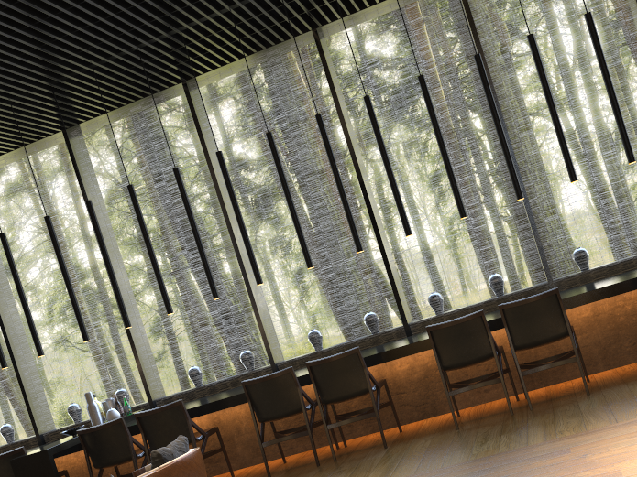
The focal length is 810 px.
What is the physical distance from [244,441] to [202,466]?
2.66m

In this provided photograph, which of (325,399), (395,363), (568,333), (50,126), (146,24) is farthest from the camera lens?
(50,126)

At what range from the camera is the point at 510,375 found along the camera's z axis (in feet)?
21.2

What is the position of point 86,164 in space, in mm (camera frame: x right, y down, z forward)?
(-2563, -806, 9226)

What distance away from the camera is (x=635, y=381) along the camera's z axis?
19.0 feet

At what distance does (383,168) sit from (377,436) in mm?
2846

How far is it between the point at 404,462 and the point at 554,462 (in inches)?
55.5

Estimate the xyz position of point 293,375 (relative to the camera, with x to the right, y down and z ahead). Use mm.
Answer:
(-200, 1107, 6473)

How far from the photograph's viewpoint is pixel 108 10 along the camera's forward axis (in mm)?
6680

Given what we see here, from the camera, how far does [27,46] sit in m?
6.99

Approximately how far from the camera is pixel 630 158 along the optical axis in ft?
21.7

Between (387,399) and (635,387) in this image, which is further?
(387,399)

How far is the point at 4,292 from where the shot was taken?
31.1 feet

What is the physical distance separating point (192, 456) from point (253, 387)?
186 cm

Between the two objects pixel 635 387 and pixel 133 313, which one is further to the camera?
pixel 133 313

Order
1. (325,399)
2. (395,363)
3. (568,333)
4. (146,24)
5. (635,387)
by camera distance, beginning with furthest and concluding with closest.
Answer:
(146,24) → (395,363) → (325,399) → (568,333) → (635,387)

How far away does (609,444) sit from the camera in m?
4.30

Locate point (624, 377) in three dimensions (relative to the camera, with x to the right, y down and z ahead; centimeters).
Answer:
(234, 106, 606)

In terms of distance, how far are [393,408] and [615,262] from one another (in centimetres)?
277

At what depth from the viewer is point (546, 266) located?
7888 millimetres

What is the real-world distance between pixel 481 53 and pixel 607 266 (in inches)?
94.8

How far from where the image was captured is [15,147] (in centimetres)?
935

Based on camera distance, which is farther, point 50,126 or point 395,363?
point 50,126
